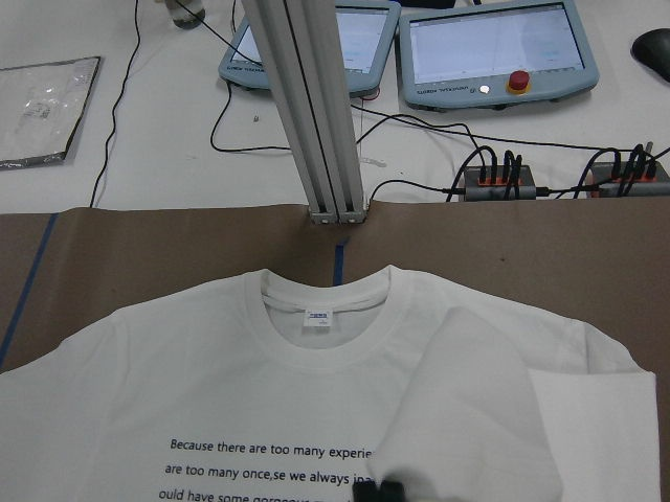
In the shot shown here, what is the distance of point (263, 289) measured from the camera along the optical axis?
1.849 feet

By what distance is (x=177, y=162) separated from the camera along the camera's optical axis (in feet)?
2.69

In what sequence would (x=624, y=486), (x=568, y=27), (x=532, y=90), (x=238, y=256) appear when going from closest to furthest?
1. (x=624, y=486)
2. (x=238, y=256)
3. (x=532, y=90)
4. (x=568, y=27)

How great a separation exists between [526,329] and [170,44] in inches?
34.20

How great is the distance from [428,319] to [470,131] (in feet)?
1.24

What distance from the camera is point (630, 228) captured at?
0.54 m

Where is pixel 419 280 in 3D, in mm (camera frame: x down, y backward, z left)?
(35, -540, -93)

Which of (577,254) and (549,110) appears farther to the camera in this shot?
(549,110)

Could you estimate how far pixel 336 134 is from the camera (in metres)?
0.46

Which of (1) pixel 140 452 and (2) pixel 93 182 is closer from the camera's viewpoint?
(1) pixel 140 452

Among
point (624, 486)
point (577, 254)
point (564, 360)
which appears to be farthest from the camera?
point (577, 254)

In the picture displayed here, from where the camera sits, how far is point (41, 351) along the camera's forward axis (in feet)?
1.86

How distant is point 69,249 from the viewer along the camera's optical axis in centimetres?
63.0

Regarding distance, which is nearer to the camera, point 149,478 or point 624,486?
point 624,486

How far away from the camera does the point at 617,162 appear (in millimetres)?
640

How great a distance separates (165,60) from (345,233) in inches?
24.32

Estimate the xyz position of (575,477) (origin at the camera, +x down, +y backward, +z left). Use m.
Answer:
(0.204, -0.432, -0.214)

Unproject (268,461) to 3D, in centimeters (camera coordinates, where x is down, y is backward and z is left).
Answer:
(20.9, -47.5, 6.6)

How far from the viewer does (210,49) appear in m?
0.95

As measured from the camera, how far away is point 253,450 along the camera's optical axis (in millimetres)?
482

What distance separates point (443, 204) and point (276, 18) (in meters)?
0.31

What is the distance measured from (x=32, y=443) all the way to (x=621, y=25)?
105.7 cm

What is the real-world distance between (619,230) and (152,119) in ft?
2.50
